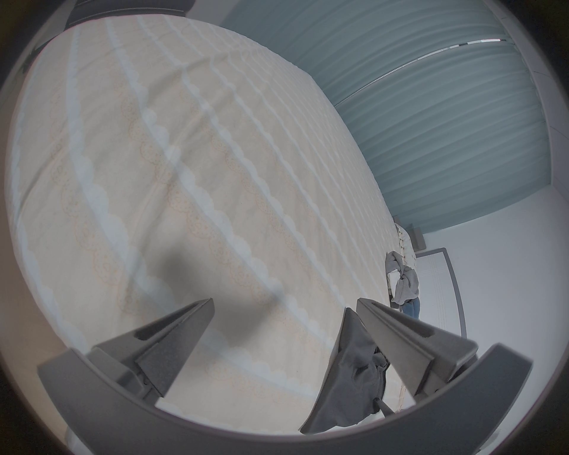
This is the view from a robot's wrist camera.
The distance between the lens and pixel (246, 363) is 10.8cm.
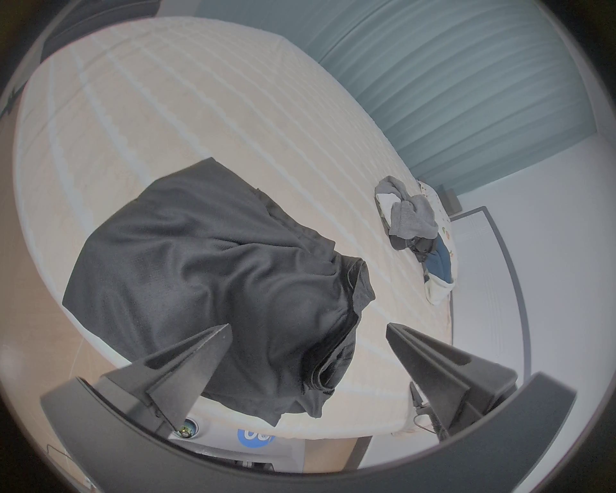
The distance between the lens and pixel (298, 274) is 19.1cm.
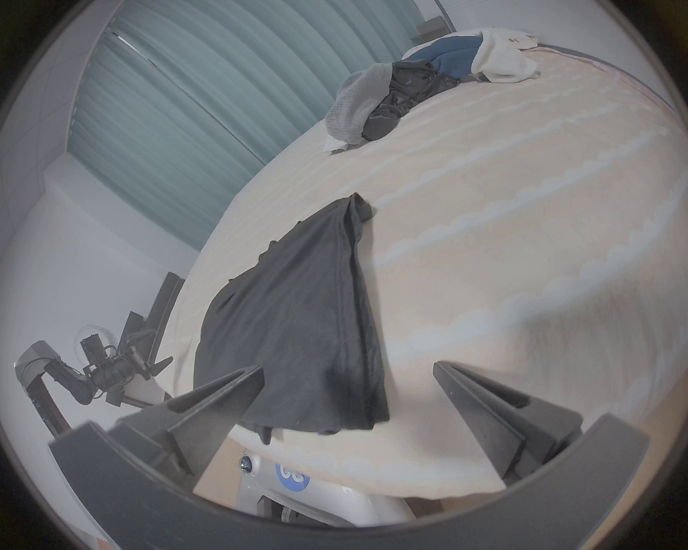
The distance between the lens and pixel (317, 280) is 16.1cm.
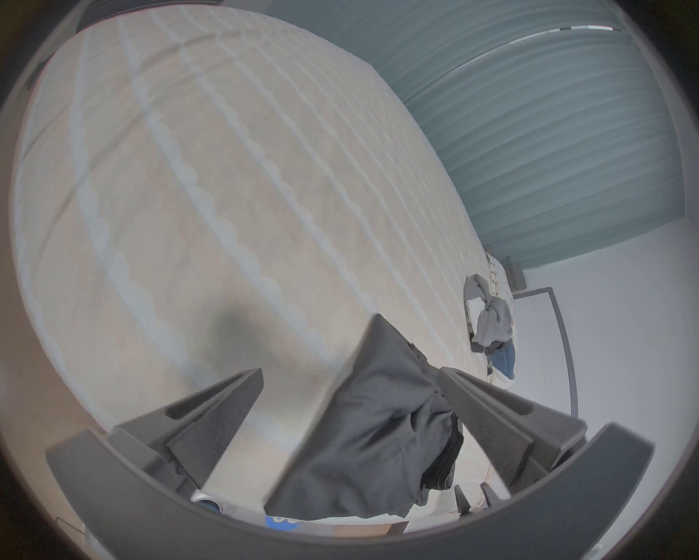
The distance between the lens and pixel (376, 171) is 30.6cm.
